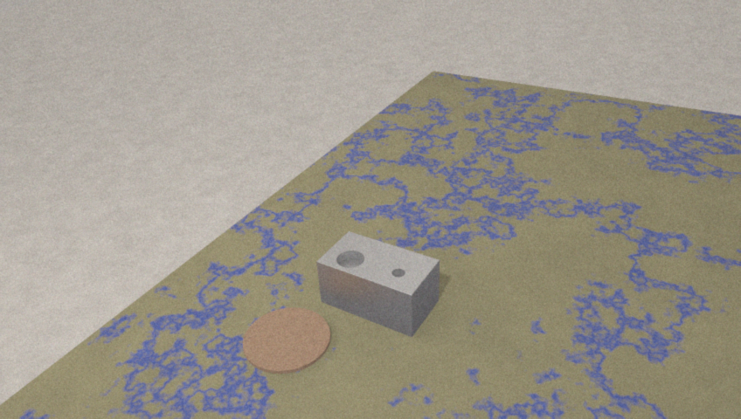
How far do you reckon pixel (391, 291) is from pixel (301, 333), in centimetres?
About 10.3 cm
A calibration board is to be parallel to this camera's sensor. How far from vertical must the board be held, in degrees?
About 33°
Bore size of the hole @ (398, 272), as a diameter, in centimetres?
About 1.3 cm
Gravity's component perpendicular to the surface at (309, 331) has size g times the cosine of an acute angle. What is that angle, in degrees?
About 0°
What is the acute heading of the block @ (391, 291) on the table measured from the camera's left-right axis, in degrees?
About 31°
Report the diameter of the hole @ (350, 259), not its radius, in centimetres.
About 2.9 cm
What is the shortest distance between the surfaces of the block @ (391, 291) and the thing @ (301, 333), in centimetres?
About 1.9 cm
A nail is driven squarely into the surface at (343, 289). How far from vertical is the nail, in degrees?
About 90°
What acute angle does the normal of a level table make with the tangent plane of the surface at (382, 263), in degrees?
About 90°
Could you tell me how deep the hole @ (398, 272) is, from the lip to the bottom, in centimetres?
About 0.8 cm
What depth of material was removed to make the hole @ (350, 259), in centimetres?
About 1.0 cm
